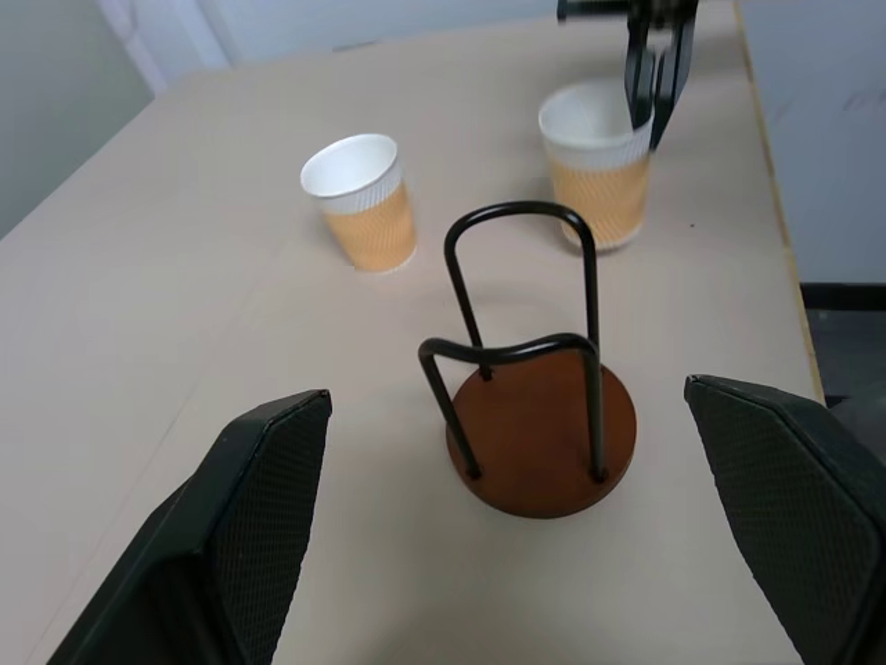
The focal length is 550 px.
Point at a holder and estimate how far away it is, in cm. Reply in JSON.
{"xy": [546, 467], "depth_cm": 26.8}
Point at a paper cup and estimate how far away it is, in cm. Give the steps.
Position in the image: (352, 179)
Endpoints: (343, 139), (373, 270)
Span in pixels = sqrt((373 - 343)**2 + (270 - 139)**2) = 134 px
True span ~ 9.3 cm
Depth = focal length * true span / span in pixels = 550 * 9.3 / 134 = 38.2 cm
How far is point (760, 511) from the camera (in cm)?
8.1
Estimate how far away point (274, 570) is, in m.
0.074
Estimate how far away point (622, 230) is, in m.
0.351
